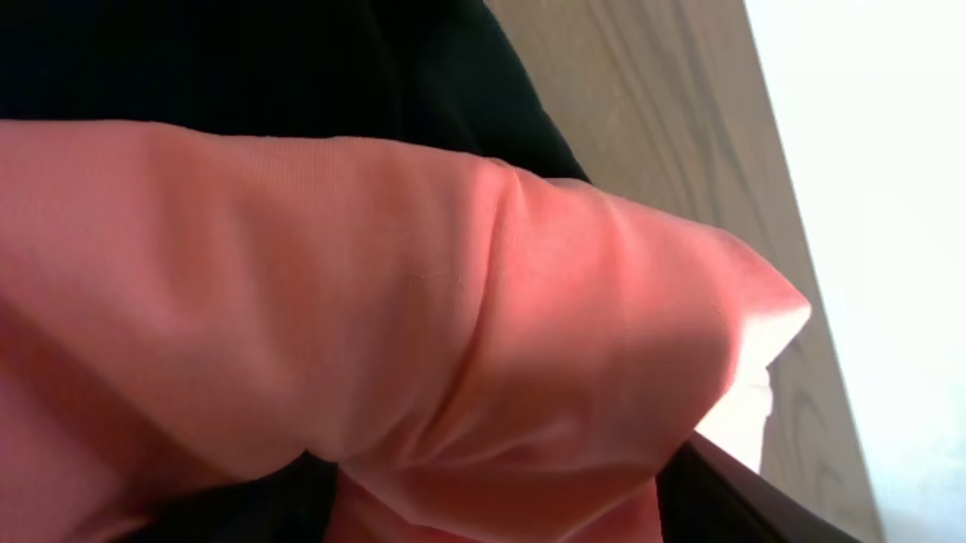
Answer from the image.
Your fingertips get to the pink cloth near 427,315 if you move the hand 0.01 meters to the left, 0.03 meters up and 0.00 meters forward.
